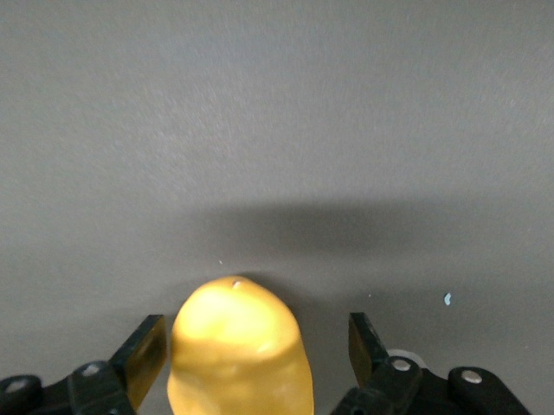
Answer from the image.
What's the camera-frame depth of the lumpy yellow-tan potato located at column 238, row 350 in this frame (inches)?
Approx. 5.5 inches.
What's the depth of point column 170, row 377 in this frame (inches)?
Approx. 5.9 inches.
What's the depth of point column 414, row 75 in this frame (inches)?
Approx. 6.7 inches.
